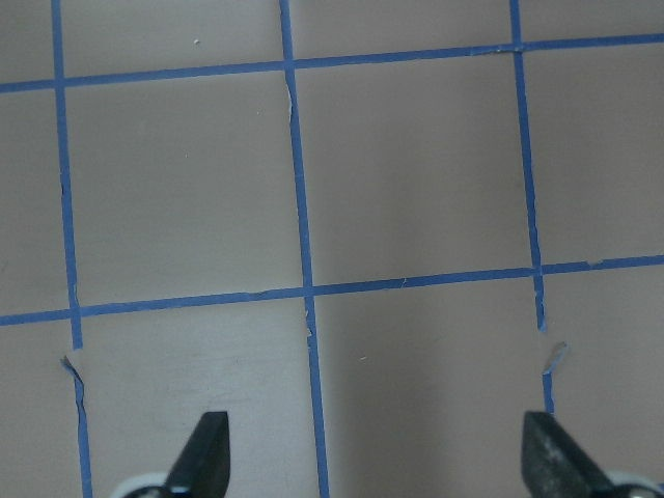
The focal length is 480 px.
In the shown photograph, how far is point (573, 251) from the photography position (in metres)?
0.507

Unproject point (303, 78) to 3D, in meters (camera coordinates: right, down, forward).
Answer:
(-0.035, -0.179, 0.506)

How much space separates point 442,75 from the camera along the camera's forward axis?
1.670 feet

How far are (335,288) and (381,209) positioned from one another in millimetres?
96

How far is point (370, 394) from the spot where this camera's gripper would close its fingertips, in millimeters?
352

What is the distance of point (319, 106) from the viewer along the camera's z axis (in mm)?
505

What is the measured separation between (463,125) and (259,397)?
0.356 metres

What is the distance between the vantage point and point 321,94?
1.659 feet

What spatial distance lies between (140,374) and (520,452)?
40.3cm

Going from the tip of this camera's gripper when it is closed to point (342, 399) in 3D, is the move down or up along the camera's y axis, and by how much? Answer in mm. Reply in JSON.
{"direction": "down", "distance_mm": 99}

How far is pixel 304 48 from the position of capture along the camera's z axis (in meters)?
0.507

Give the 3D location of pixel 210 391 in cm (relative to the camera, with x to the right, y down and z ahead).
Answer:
(-13.0, 14.8, 49.5)

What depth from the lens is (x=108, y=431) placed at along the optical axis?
0.491 meters

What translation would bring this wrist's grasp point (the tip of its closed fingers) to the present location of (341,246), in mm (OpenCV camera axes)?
(-6, -60, 341)

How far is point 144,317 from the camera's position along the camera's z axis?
495mm

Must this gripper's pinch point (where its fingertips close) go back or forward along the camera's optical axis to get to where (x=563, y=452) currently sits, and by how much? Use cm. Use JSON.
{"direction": "back", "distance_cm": 4.0}

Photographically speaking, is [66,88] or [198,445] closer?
[198,445]

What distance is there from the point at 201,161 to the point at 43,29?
218 mm

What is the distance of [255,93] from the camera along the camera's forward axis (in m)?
0.504

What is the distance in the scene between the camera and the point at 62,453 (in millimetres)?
489

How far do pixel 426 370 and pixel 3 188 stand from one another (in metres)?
0.479

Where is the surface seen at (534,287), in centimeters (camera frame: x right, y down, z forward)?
(20.9, 4.2, 50.5)

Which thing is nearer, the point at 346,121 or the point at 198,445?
the point at 198,445

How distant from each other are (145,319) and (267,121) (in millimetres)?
240
